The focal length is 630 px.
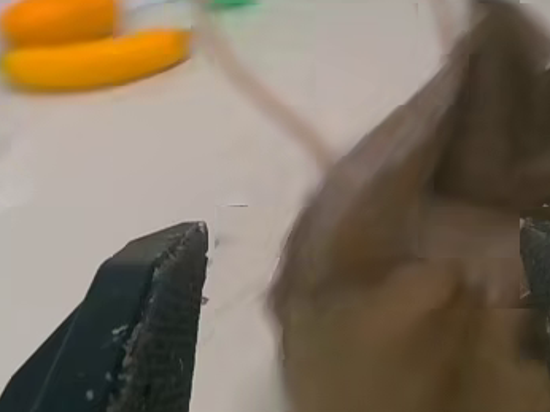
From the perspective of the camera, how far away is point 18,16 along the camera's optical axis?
22.33 inches

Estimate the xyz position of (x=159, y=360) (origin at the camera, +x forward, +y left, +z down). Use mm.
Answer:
(77, 14, 18)

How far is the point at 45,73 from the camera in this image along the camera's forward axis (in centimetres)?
52.7

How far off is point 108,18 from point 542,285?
55.8 cm

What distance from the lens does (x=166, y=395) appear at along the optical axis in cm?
7.8

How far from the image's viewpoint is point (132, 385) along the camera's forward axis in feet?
0.23

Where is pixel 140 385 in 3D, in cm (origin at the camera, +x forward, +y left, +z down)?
(7.0, 1.4, 2.0)

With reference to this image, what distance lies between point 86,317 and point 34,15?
0.56 m

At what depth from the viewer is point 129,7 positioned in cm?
65.3

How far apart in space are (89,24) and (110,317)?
21.77 inches

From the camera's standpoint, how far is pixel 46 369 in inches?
2.73

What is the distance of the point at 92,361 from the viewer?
0.07 metres

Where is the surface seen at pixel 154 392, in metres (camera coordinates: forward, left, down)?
(0.075, 0.014, 0.022)

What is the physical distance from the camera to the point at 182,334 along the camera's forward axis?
87 millimetres

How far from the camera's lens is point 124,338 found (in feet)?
0.23
